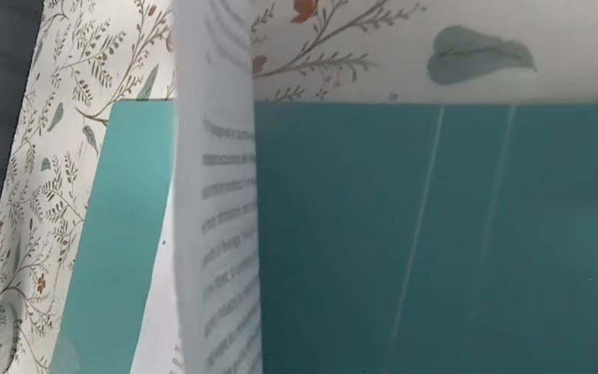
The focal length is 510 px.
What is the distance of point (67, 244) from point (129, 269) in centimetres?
9.6

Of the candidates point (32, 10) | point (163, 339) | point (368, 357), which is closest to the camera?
point (368, 357)

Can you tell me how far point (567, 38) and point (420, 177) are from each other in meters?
0.051

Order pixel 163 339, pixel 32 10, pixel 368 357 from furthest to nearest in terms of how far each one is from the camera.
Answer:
pixel 32 10
pixel 163 339
pixel 368 357

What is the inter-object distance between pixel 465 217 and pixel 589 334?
0.127 ft

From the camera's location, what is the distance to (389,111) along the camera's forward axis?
7.06 inches

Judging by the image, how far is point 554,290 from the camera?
5.40 inches

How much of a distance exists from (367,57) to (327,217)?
5.7 cm

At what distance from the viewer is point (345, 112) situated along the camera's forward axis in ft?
0.628

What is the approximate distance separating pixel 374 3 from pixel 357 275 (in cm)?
9.4

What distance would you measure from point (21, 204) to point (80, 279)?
0.517ft

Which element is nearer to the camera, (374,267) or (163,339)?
(374,267)

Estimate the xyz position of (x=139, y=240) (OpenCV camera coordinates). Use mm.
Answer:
(-91, 28, 273)

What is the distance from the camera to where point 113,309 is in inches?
10.81

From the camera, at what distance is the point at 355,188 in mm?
182

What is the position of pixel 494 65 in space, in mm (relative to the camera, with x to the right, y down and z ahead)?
(55, -34, 161)

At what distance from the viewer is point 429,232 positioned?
0.161 m

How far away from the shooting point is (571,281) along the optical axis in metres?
0.135

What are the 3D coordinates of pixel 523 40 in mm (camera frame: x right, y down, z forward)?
(61, -39, 156)

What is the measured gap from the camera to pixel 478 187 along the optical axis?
15.4 centimetres

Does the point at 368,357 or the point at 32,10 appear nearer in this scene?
the point at 368,357

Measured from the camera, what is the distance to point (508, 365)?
0.140 metres
